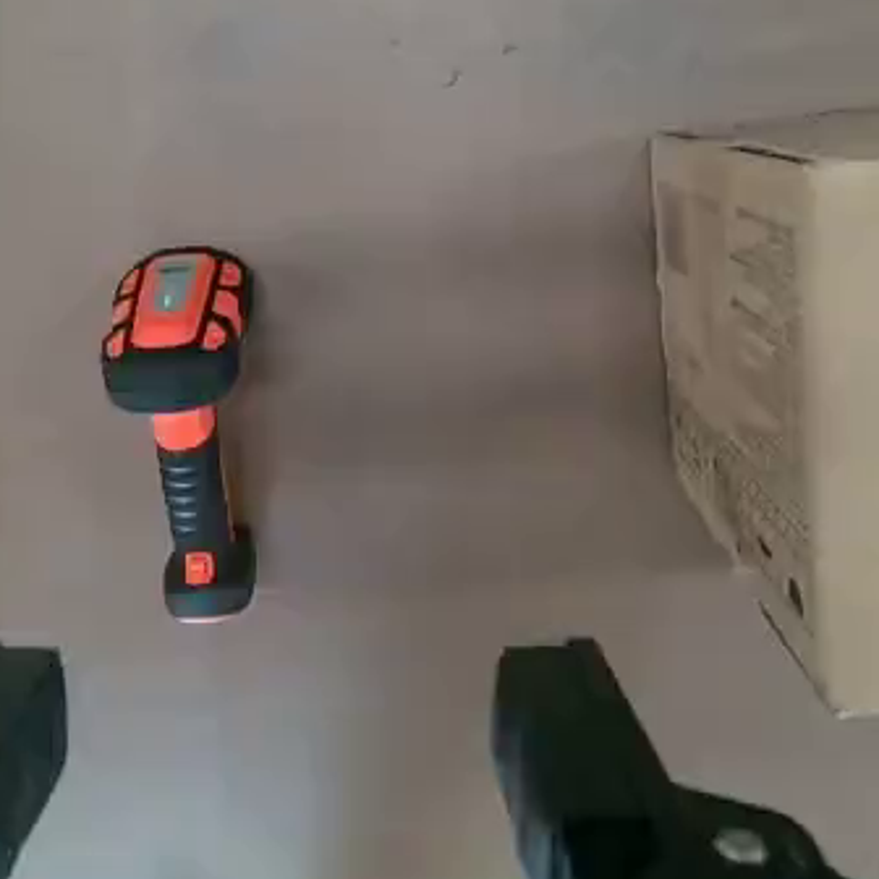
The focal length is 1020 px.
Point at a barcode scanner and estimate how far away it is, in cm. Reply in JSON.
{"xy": [171, 351], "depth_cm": 49.4}
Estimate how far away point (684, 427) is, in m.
0.544
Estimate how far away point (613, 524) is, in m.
0.599
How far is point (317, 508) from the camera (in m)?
0.607
